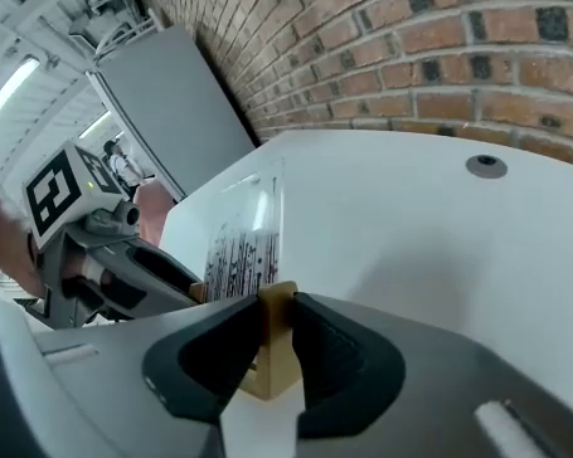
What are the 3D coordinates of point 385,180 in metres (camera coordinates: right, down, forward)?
(0.152, -0.071, 0.266)

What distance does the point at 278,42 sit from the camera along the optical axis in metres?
0.400

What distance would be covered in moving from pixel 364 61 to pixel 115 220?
0.486m

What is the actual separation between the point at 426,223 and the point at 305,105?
543 millimetres

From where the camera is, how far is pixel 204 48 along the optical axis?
0.753 m

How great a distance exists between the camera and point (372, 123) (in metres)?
0.398

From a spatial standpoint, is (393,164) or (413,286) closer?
(413,286)

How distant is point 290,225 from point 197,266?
187 millimetres

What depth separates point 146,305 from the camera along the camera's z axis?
0.119m

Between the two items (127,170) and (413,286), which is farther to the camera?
(127,170)

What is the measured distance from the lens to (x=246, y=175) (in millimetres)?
558

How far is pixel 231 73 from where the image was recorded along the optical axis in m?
0.761

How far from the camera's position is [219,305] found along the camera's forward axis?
95 millimetres

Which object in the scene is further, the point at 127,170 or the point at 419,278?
the point at 127,170

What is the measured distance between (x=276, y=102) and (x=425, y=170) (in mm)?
651

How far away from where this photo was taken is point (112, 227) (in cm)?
13.2

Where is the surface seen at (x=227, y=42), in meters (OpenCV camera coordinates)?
(-0.251, -0.799, 0.565)
